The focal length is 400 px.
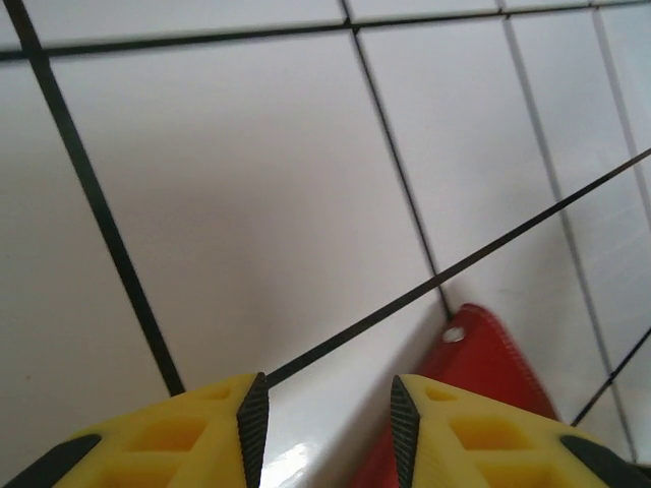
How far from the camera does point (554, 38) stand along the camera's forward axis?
22.0cm

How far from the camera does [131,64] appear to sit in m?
0.105

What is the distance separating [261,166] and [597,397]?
0.692 ft

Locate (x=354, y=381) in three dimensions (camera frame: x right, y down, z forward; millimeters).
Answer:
(10, 45, 132)

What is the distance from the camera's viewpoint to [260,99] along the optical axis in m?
0.124

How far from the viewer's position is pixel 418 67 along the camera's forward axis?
161 millimetres

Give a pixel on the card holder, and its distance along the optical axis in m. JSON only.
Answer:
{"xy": [488, 356], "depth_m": 0.146}

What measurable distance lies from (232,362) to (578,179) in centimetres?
20.8

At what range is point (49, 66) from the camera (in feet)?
0.314

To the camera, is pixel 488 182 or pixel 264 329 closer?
pixel 264 329

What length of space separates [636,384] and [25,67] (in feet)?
1.022

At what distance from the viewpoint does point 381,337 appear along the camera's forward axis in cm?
14.0

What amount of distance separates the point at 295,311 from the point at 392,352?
4.1 cm

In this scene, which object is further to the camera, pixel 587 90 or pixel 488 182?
pixel 587 90

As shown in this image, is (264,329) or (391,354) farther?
(391,354)

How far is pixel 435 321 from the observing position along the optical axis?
15.4 centimetres

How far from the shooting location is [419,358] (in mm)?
148

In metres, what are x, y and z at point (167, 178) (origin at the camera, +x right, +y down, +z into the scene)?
(-0.042, -0.018, 0.108)
